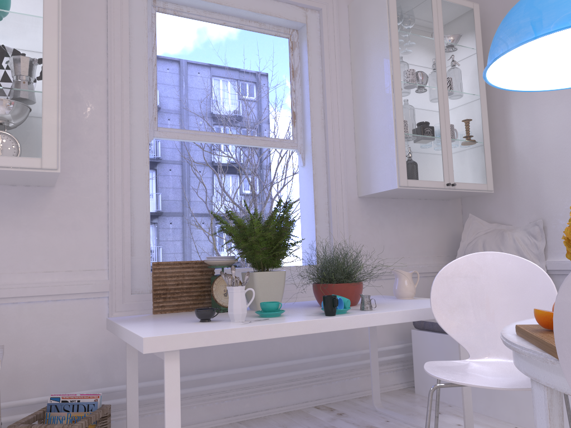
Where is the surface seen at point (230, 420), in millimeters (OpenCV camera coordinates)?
(-291, 1085, 2597)

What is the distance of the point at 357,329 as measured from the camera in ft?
10.2

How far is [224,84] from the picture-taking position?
3.02 metres

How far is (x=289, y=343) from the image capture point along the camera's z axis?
2882mm

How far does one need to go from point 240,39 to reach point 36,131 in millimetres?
1523

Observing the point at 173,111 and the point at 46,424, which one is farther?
the point at 173,111

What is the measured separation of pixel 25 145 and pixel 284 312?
1.25m

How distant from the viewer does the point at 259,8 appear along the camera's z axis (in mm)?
3060

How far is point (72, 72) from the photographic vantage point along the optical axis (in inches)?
97.1

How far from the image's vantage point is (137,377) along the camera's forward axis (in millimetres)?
2153

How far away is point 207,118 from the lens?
294 centimetres

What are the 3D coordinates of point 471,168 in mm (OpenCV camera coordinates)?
(1198, -296, 3185)

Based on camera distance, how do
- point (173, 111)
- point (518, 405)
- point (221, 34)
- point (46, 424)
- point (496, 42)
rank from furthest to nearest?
point (221, 34) > point (173, 111) > point (518, 405) > point (46, 424) > point (496, 42)

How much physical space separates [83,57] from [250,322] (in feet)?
5.41

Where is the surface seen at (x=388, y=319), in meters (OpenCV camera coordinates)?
(0.41, 0.42, 1.97)

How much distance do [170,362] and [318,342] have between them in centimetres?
152

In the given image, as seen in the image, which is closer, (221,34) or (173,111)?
(173,111)

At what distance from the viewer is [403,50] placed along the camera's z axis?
119 inches

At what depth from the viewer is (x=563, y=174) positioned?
9.79 ft

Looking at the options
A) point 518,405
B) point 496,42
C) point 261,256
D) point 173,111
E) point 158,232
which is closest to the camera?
point 496,42

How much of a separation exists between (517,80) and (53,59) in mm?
1823

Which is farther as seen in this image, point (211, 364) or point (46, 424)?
point (211, 364)

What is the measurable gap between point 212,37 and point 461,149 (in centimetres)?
171
